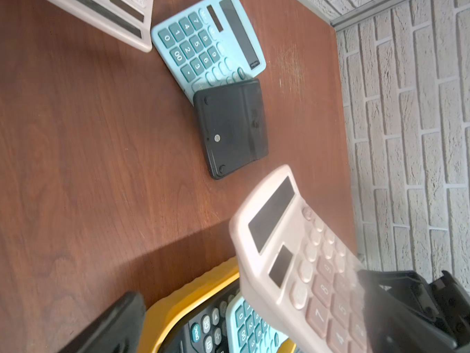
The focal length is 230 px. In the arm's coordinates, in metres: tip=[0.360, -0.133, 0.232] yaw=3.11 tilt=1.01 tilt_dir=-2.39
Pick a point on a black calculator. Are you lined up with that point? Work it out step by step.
Black calculator: pixel (194, 345)
Spot straight below the gripper: (94, 243)
Error right in the picture ≈ 0.085 m
Error up in the picture ≈ -0.100 m
Picture right, in the arm's axes = (cos(yaw), sin(yaw)) = (cos(3.11), sin(3.11)) = (-1.000, 0.032)
Picture up, in the arm's axes = (-sin(yaw), cos(yaw)) = (-0.032, -1.000)
Move = error right × picture right + error up × picture up = 0.085 × (-1.000, 0.032) + (-0.100) × (-0.032, -1.000) = (-0.082, 0.103) m
New position = tip + move = (0.360, -0.133) + (-0.082, 0.103) = (0.278, -0.030) m
Length of the move = √((-0.082)² + 0.103²) = 0.132 m
Lined up (within 0.02 m)? 0.132 ≥ 0.02, so no
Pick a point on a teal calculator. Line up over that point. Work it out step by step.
Teal calculator: pixel (206, 41)
Spot straight below the gripper: (94, 243)
Error right in the picture ≈ 0.109 m
Error up in the picture ≈ 0.261 m
Picture right, in the arm's axes = (cos(yaw), sin(yaw)) = (cos(3.11), sin(3.11)) = (-1.000, 0.032)
Picture up, in the arm's axes = (-sin(yaw), cos(yaw)) = (-0.032, -1.000)
Move = error right × picture right + error up × picture up = 0.109 × (-1.000, 0.032) + 0.261 × (-0.032, -1.000) = (-0.117, -0.258) m
New position = tip + move = (0.360, -0.133) + (-0.117, -0.258) = (0.243, -0.391) m
Length of the move = √((-0.117)² + (-0.258)²) = 0.283 m
Already lined up (within 0.02 m)? 0.283 ≥ 0.02, so no
